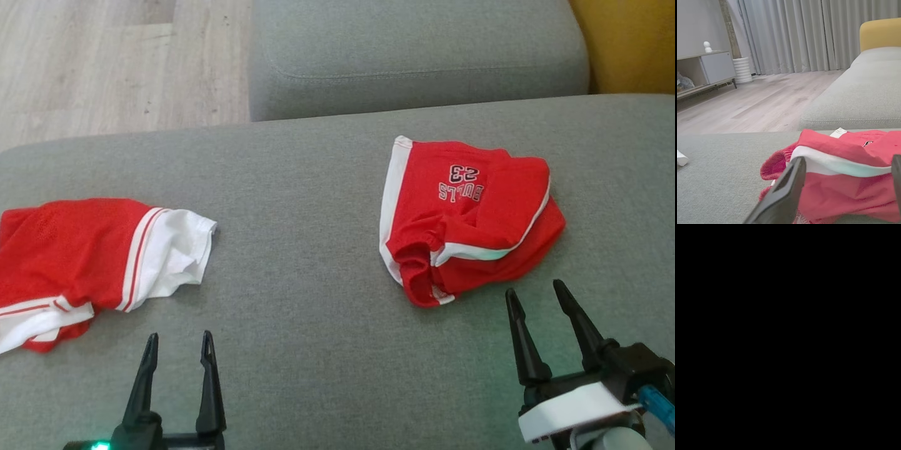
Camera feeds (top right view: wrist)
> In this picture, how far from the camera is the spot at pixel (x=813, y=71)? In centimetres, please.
About 387.4 cm.
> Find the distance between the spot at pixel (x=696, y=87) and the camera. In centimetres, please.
About 278.0 cm.
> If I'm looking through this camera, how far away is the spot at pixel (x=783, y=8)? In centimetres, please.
About 378.5 cm.
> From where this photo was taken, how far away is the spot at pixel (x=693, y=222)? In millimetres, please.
About 262 mm.
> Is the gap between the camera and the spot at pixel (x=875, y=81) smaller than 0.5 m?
No.
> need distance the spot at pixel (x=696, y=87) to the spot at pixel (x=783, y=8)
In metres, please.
About 1.954 m.
